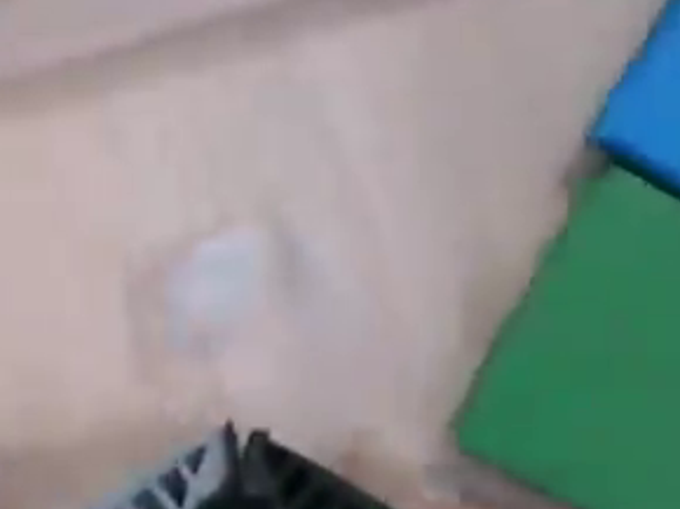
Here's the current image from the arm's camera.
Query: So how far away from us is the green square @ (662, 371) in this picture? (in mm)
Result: The camera is 118 mm from the green square @ (662, 371).
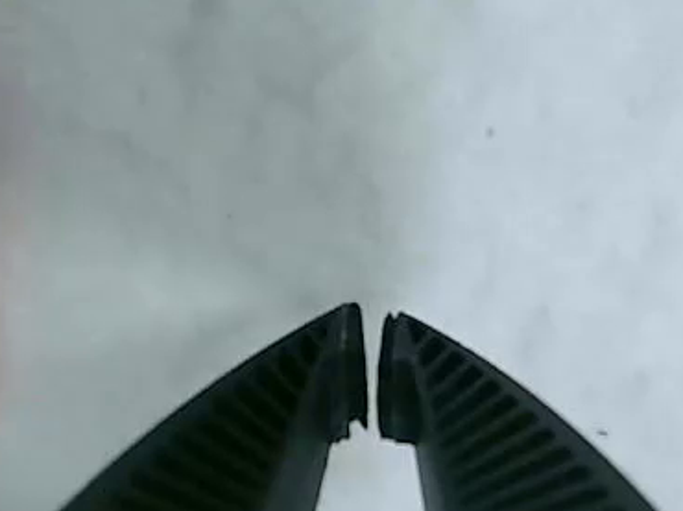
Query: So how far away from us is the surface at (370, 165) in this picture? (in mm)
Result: The camera is 122 mm from the surface at (370, 165).
